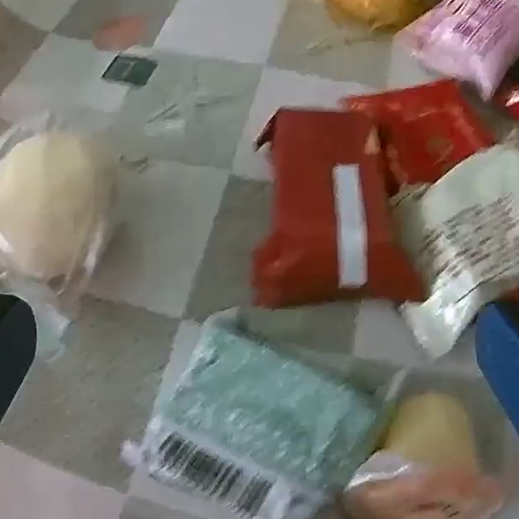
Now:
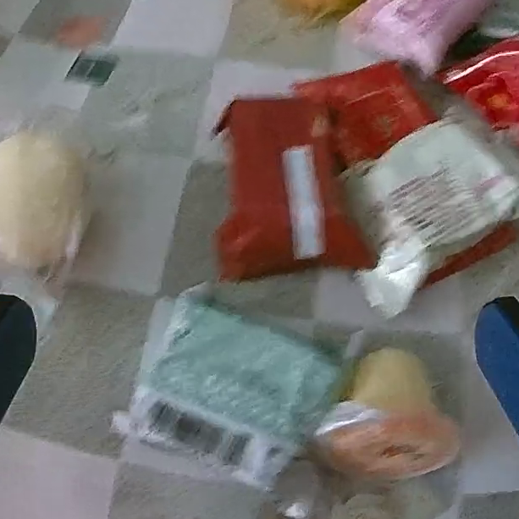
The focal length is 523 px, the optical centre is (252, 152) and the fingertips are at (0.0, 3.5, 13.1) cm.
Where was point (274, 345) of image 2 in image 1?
[307, 382]
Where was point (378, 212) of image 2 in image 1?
[431, 240]
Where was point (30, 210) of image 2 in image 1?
[48, 215]
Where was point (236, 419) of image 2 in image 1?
[259, 462]
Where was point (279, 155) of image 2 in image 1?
[326, 173]
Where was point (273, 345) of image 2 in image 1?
[305, 381]
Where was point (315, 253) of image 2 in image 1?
[358, 282]
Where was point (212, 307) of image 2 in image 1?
[241, 335]
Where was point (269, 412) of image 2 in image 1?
[297, 457]
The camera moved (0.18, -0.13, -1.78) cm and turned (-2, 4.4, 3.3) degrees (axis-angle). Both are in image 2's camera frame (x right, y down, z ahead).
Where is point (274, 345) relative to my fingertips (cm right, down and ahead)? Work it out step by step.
In image 1: (307, 382)
Lens distortion: too large to triangulate
Depth by eye ≈ 16.2 cm
Right of the camera ≈ 0.7 cm
Down from the camera ≈ 6.3 cm
From the fingertips = (right, down, depth) − fingertips = (0.7, 6.3, 16.2) − (0.0, 3.5, 13.1) = (0.7, 2.8, 3.1) cm
If I closed now, would that point be between the fingertips? no
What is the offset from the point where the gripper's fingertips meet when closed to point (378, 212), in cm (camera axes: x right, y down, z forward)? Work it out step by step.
In image 1: (431, 240)
Lens distortion: too large to triangulate
Depth by eye ≈ 20.2 cm
Right of the camera = (x − centre x) × depth ÷ focal length = (378 − 252) × 20.2 ÷ 523 = 4.9 cm
Down from the camera = (y − centre y) × depth ÷ focal length = (212 − 152) × 20.2 ÷ 523 = 2.3 cm
From the fingertips = (right, down, depth) − fingertips = (4.9, 2.3, 20.2) − (0.0, 3.5, 13.1) = (4.9, -1.2, 7.1) cm
If I closed now, would that point be between the fingertips? no
